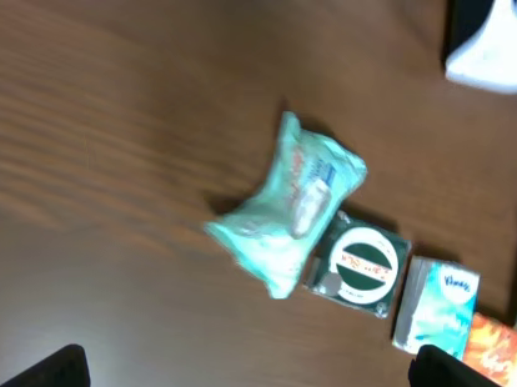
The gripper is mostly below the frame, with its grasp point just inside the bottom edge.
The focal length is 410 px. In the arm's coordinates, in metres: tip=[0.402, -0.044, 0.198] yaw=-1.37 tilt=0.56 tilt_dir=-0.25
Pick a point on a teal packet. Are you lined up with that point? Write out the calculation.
Teal packet: pixel (270, 231)
Spot straight below the gripper: (169, 284)
Offset right in the image: about 0.062 m
Offset up in the image: about 0.038 m
Image right, in the arm's axes = (cos(yaw), sin(yaw)) = (cos(-1.37), sin(-1.37)) = (0.199, -0.980)
Image up, in the arm's axes = (-sin(yaw), cos(yaw)) = (0.980, 0.199)
Move = offset right * image right + offset up * image up = 0.062 * (0.199, -0.980) + 0.038 * (0.980, 0.199) = (0.050, -0.053) m
Target = tip + move = (0.402, -0.044) + (0.050, -0.053) = (0.452, -0.097) m
Distance to move = sqrt(0.050^2 + (-0.053)^2) = 0.073 m
Lined up (within 0.02 m)? 0.073 >= 0.02, so no
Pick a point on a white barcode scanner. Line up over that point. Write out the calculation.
White barcode scanner: pixel (516, 38)
Spot straight below the gripper: (169, 284)
Offset right in the image: about 0.238 m
Offset up in the image: about 0.182 m
Image right, in the arm's axes = (cos(yaw), sin(yaw)) = (cos(-1.37), sin(-1.37)) = (0.199, -0.980)
Image up, in the arm's axes = (-sin(yaw), cos(yaw)) = (0.980, 0.199)
Move = offset right * image right + offset up * image up = 0.238 * (0.199, -0.980) + 0.182 * (0.980, 0.199) = (0.226, -0.197) m
Target = tip + move = (0.402, -0.044) + (0.226, -0.197) = (0.628, -0.241) m
Distance to move = sqrt(0.226^2 + (-0.197)^2) = 0.300 m
Already lined up (within 0.02 m)? 0.300 >= 0.02, so no
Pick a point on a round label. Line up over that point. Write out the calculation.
Round label: pixel (364, 261)
Spot straight below the gripper: (169, 284)
Offset right in the image: about 0.138 m
Offset up in the image: about 0.018 m
Image right, in the arm's axes = (cos(yaw), sin(yaw)) = (cos(-1.37), sin(-1.37)) = (0.199, -0.980)
Image up, in the arm's axes = (-sin(yaw), cos(yaw)) = (0.980, 0.199)
Move = offset right * image right + offset up * image up = 0.138 * (0.199, -0.980) + 0.018 * (0.980, 0.199) = (0.045, -0.132) m
Target = tip + move = (0.402, -0.044) + (0.045, -0.132) = (0.447, -0.176) m
Distance to move = sqrt(0.045^2 + (-0.132)^2) = 0.139 m
Already lined up (within 0.02 m)? 0.139 >= 0.02, so no
